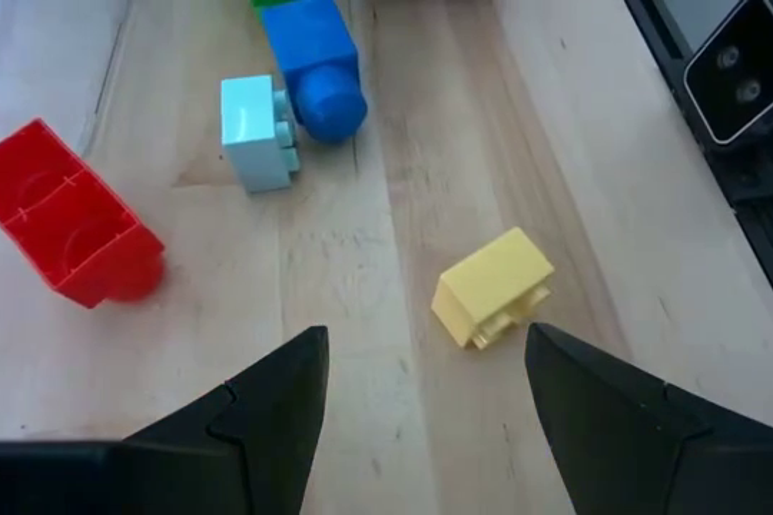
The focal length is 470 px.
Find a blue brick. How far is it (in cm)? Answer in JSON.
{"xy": [309, 37], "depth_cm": 18.7}
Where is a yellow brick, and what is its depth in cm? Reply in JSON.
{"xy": [491, 291], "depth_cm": 14.1}
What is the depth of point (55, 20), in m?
0.234
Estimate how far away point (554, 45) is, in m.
0.229
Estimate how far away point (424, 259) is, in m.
0.180
